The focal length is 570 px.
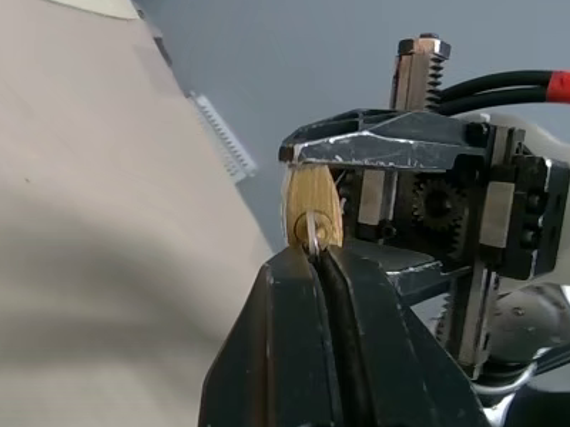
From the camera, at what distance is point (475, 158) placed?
0.17 m

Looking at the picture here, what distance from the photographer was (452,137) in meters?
0.15

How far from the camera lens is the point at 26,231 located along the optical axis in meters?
0.23

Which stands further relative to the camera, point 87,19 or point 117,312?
point 87,19

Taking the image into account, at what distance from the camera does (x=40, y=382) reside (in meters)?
0.19

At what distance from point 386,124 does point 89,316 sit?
0.571ft

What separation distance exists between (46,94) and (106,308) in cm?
13.5

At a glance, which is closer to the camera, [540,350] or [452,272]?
[452,272]

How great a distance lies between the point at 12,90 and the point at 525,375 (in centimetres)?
33.9

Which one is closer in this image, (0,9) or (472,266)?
(472,266)

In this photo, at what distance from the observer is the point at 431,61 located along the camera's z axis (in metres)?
0.17

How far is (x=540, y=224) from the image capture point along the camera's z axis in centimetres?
16.1

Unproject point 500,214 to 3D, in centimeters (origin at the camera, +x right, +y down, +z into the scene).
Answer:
(6.3, 0.0, 16.6)

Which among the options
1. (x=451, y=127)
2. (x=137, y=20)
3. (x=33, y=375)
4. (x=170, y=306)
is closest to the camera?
(x=451, y=127)

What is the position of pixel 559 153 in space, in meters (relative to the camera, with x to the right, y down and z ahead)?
(0.082, -0.018, 0.170)

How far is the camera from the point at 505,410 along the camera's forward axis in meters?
0.38

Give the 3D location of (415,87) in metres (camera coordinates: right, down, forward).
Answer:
(0.040, -0.039, 0.173)

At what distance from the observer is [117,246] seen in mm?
301

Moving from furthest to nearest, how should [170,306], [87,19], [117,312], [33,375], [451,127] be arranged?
[87,19], [170,306], [117,312], [33,375], [451,127]

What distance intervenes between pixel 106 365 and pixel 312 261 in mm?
174

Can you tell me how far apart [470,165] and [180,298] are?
0.23m

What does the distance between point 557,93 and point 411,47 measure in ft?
0.15

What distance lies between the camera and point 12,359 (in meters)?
0.18
